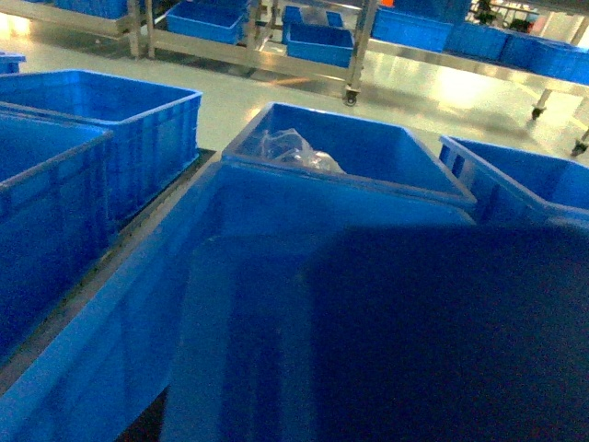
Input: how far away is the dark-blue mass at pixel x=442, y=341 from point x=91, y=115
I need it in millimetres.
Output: approximately 1037 mm
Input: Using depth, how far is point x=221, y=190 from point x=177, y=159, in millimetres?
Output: approximately 386 mm
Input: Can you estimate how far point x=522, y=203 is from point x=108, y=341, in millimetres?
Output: approximately 557 mm
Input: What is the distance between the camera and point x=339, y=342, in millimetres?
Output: approximately 94 mm
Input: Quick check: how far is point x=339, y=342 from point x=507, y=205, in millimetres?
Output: approximately 589 mm
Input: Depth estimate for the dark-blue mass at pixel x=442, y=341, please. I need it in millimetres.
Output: approximately 91 mm
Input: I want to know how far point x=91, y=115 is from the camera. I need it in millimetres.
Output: approximately 911 mm
